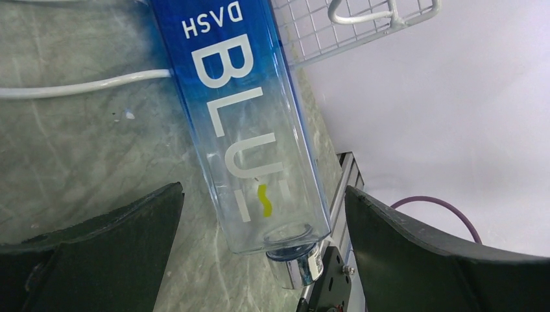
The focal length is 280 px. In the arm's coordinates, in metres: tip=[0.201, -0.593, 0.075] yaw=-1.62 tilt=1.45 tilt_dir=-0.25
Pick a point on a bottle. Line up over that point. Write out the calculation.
Bottle: at (220, 36)
Where the gripper would land: (262, 190)
Offset right in the image ≈ -0.051 m
Offset up in the image ≈ 0.061 m
Image right, in the arm's axes = (cos(yaw), sin(yaw)) = (cos(-1.62), sin(-1.62)) = (-0.049, -0.999)
Image up, in the arm's axes = (-sin(yaw), cos(yaw)) = (0.999, -0.049)
Move = offset right × image right + offset up × image up = -0.051 × (-0.049, -0.999) + 0.061 × (0.999, -0.049) = (0.063, 0.048) m
New position = tip + move = (0.201, -0.593) + (0.063, 0.048) = (0.264, -0.545) m
Length of the move = √(0.063² + 0.048²) = 0.079 m
Lined up before moving (within 0.02 m)? 0.079 ≥ 0.02, so no
